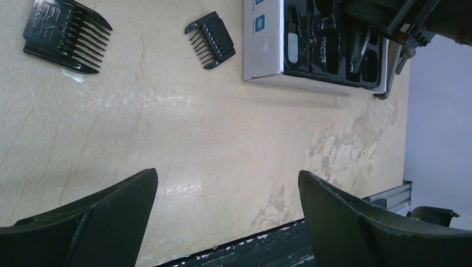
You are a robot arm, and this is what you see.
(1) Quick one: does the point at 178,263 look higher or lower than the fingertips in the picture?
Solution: lower
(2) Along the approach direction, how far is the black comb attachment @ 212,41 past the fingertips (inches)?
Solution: 6.3in
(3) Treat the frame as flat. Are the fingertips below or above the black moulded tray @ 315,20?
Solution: below
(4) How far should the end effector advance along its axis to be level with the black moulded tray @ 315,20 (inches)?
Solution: 8.5in
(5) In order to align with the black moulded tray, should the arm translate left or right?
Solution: right
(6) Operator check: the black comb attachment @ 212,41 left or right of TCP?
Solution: left
